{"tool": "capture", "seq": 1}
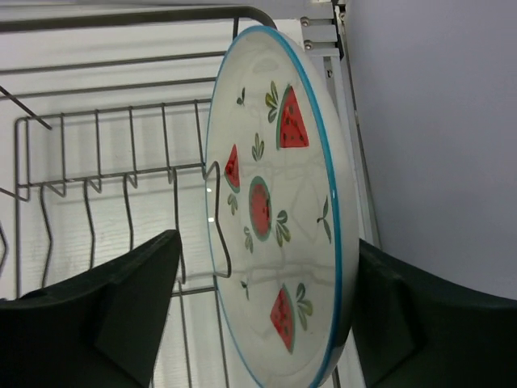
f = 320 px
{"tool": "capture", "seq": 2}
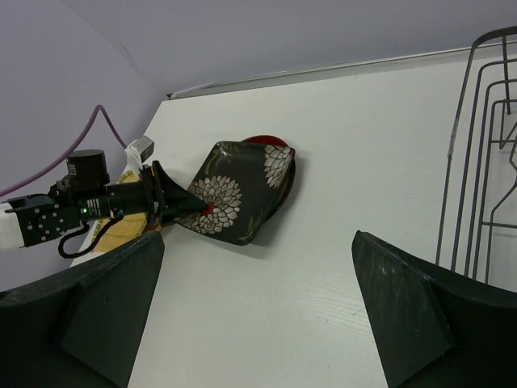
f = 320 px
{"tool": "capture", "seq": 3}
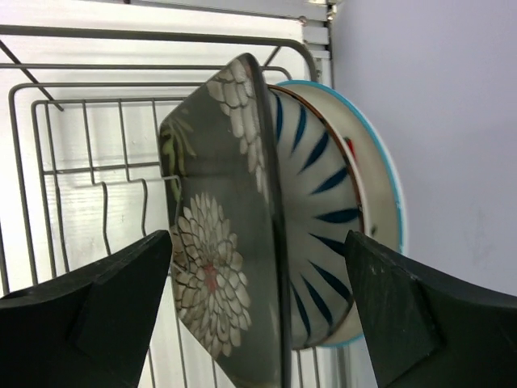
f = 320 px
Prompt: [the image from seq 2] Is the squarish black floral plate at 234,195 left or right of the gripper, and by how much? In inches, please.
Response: Left 1.5 inches

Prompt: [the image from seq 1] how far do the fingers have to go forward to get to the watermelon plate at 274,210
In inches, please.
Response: Approx. 1.0 inches

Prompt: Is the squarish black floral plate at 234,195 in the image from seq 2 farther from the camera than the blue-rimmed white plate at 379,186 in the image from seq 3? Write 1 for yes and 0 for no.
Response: 1

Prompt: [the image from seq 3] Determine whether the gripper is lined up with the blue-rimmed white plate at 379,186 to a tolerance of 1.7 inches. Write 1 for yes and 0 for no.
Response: 0

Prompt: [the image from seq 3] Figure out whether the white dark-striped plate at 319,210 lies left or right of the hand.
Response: Right

